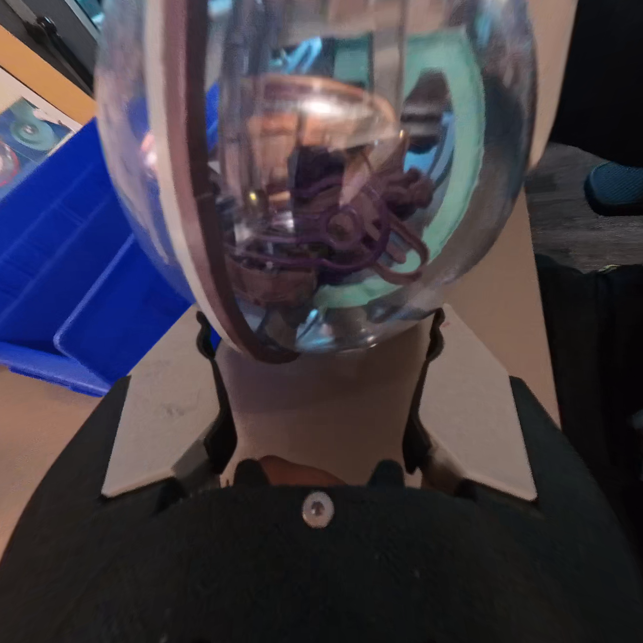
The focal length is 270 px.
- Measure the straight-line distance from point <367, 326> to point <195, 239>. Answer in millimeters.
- About 61 mm.
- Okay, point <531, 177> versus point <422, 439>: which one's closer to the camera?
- Point <422, 439>.
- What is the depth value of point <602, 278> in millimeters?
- About 311 mm.
